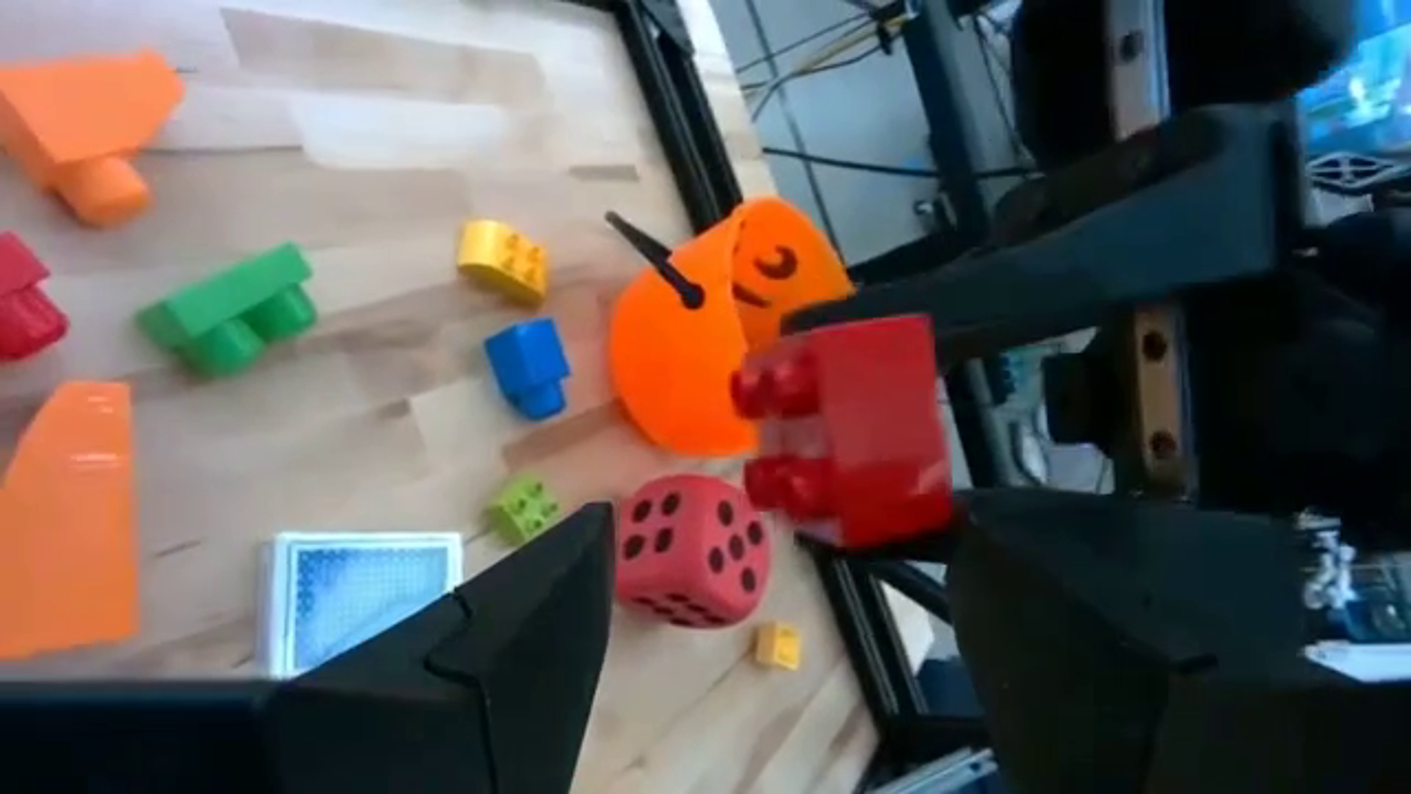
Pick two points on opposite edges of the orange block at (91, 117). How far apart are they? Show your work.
Physical size ≈ 6.6 cm
Endpoints: (91, 58), (91, 223)
Apparent size = 223 − 58 = 165 px
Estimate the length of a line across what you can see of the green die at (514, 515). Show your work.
Physical size ≈ 3.5 cm
Endpoints: (496, 530), (545, 492)
Apparent size = √((545 − 496)² + (530 − 492)²) = 62 px
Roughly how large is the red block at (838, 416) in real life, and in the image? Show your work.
Physical size ≈ 3.2 cm
Endpoints: (826, 326), (857, 545)
Apparent size = √((857 − 826)² + (545 − 326)²) = 221 px
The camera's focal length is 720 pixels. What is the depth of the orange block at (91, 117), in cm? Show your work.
Distance from the camera = focal length × physical size ÷ apparent size = 720 × 6.6 ÷ 165 = 28.8 cm
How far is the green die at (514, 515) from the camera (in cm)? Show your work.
Distance from the camera = focal length × physical size ÷ apparent size = 720 × 3.5 ÷ 62 = 40.6 cm
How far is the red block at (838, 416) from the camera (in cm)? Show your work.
Distance from the camera = focal length × physical size ÷ apparent size = 720 × 3.2 ÷ 221 = 10.4 cm
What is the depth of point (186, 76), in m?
0.341
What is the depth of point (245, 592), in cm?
31.1
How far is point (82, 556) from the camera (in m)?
0.248
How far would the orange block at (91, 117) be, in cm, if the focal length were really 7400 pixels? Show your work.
Distance from the camera = focal length × physical size ÷ apparent size = 7400 × 6.6 ÷ 165 = 296.0 cm
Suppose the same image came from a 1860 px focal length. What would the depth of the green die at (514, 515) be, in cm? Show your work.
Distance from the camera = focal length × physical size ÷ apparent size = 1860 × 3.5 ÷ 62 = 105.0 cm
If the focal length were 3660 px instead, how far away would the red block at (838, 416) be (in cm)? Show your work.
Distance from the camera = focal length × physical size ÷ apparent size = 3660 × 3.2 ÷ 221 = 53.0 cm
